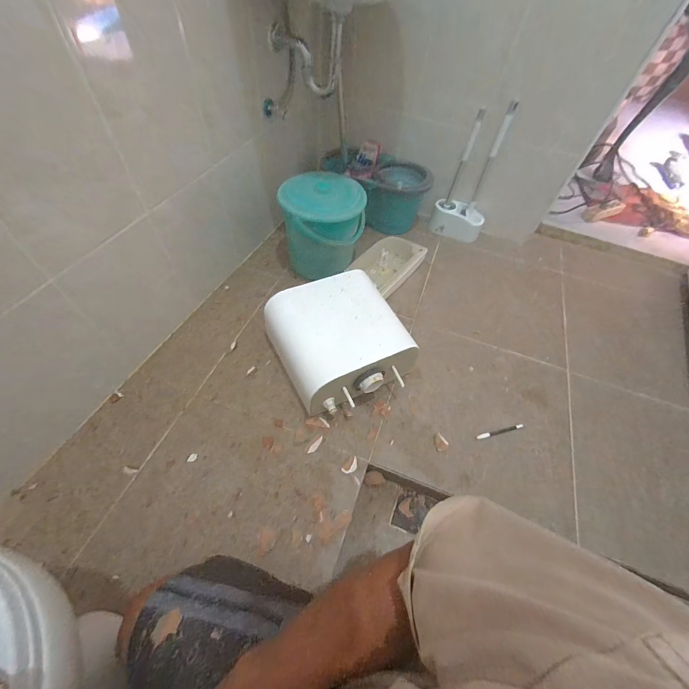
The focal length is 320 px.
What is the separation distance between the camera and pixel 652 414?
929 millimetres

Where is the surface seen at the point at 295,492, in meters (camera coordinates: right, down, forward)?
(-0.115, 0.345, 0.726)

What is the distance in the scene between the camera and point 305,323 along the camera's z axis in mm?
802

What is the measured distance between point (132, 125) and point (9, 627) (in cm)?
80.9

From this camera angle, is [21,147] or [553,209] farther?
[553,209]

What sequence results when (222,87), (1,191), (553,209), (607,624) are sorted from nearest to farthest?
1. (607,624)
2. (1,191)
3. (222,87)
4. (553,209)

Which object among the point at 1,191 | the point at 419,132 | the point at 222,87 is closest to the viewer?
the point at 1,191

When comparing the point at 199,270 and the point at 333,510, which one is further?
the point at 199,270

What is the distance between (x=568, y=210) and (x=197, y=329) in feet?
5.071

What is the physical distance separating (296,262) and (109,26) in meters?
0.622

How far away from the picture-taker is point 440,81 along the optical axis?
3.518 ft

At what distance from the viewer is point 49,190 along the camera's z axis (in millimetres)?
576

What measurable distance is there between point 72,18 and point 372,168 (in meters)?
0.956

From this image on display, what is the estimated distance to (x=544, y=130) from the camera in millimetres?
1061

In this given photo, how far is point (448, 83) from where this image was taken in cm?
106.7

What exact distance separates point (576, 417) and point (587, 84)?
3.194ft

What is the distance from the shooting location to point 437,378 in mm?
928

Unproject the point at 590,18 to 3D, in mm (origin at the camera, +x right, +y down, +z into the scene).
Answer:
(647, -857, 849)

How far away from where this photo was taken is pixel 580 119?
3.326ft

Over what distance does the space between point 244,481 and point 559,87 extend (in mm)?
1428

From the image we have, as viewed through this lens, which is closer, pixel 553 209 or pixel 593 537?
pixel 593 537

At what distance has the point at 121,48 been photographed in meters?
0.585

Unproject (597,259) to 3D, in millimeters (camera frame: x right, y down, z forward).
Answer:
(997, -332, 1262)
